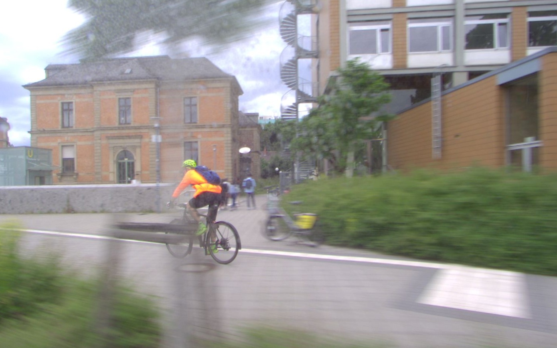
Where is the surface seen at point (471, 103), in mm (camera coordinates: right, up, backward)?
(7772, 2746, -16772)

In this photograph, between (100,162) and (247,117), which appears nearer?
(100,162)

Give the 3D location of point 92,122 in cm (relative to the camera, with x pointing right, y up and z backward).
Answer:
(-1815, 477, -3709)

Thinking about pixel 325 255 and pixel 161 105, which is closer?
pixel 325 255

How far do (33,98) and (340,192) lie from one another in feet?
127

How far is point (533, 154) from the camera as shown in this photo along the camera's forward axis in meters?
15.1

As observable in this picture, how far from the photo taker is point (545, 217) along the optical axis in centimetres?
613

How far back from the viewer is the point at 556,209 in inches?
245

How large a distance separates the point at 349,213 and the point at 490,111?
9872mm

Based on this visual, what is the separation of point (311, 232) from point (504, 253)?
3325 millimetres

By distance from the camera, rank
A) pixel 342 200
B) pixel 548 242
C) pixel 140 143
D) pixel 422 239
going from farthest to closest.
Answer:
pixel 140 143 → pixel 342 200 → pixel 422 239 → pixel 548 242

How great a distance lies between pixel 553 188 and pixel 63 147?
131ft

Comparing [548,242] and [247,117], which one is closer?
[548,242]

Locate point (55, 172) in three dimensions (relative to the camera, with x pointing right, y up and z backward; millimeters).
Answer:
(-22000, 165, -37080)

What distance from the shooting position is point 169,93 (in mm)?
2438

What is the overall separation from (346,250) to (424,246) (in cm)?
156

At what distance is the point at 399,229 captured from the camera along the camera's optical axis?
7.19 metres

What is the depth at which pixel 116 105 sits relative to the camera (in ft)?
119

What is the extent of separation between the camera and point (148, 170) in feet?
118

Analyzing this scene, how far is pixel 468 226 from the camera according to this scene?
658cm

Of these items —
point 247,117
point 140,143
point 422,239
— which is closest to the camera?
point 422,239

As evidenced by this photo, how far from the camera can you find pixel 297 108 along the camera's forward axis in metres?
33.4

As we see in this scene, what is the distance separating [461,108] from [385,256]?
12613 millimetres
